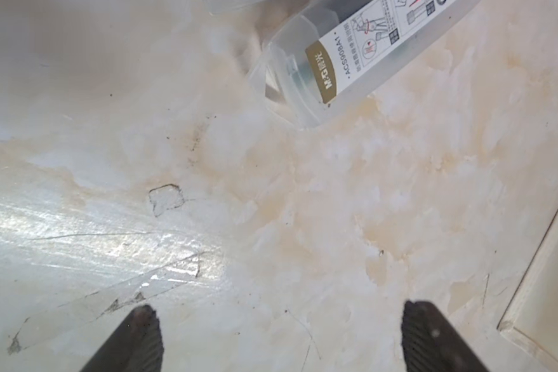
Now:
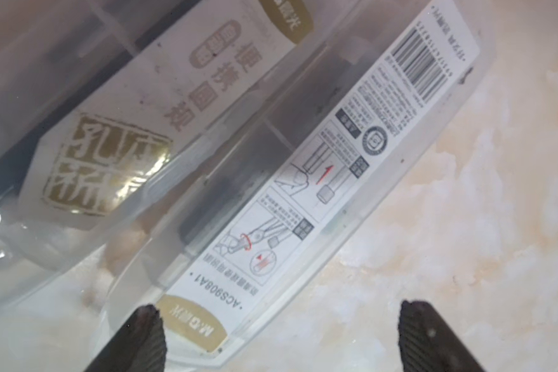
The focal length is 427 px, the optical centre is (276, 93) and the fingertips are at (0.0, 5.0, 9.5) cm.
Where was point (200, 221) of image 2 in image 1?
[341, 4]
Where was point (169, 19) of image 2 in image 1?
out of view
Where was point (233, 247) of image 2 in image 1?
[359, 26]
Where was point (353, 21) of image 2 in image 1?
out of view
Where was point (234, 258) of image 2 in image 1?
[357, 36]
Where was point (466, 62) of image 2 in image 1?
out of view
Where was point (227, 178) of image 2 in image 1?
out of view
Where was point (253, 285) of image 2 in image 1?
[359, 63]
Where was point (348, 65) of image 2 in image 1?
out of view
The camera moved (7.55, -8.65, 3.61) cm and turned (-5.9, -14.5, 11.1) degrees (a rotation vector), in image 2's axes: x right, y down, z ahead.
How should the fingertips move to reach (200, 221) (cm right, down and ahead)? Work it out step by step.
Match in image 1: (341, 4)
Lens distortion: small
With the camera's turn undone = (341, 4) rotated by (5.9, 14.5, -11.1) degrees = (436, -74)
Parallax in y = -74 - 221 = -295 px
Pixels from centre = -74 - 93 = -167 px
Depth = (focal length × move down - pixels from centre × move ahead) / parallax = (427 × (-8.65) - (-167) × 3.61) / (-295) = (-3693.55 - (-602.87)) / (-295) = -3090.68 / (-295) = 10.5 cm
Right of the camera ≈ -1.9 cm
Down from the camera ≈ 3.0 cm
Offset = (right, down, depth) - fingertips = (-1.9, 3.0, 10.5) - (0.0, 5.0, 9.5) = (-1.9, -2.0, 1.0) cm
If I closed now, would that point be between the fingertips? no
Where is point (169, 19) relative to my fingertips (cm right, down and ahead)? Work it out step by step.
Match in image 1: out of view, so can't triangulate
Depth by eye ≈ 9.1 cm
Right of the camera = (x - centre x) × depth / focal length = (169 - 276) × 9.1 / 427 = -2.3 cm
Down from the camera = (y - centre y) × depth / focal length = (19 - 93) × 9.1 / 427 = -1.6 cm
Offset = (right, down, depth) - fingertips = (-2.3, -1.6, 9.1) - (0.0, 5.0, 9.5) = (-2.3, -6.6, -0.4) cm
If I closed now, would that point be between the fingertips? no
